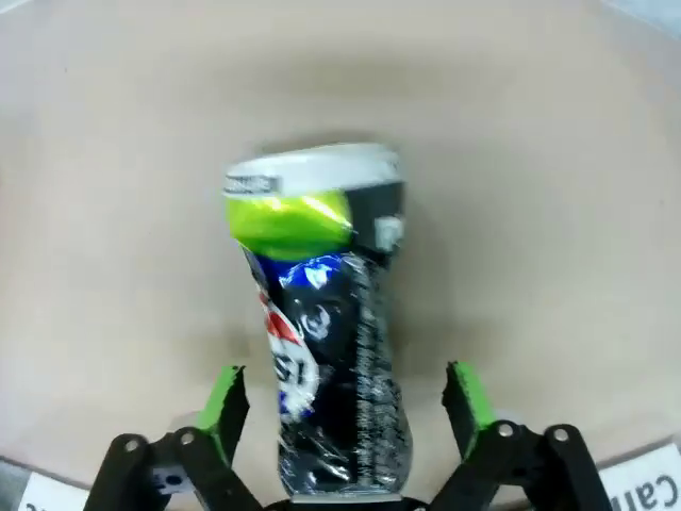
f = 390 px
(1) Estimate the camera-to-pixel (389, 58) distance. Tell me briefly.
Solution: The camera is separated from pixel (389, 58) by 13.3 centimetres.
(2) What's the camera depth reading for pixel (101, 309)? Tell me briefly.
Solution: The estimated depth of pixel (101, 309) from the camera is 15.8 centimetres.
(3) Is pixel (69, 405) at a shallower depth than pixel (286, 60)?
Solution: No
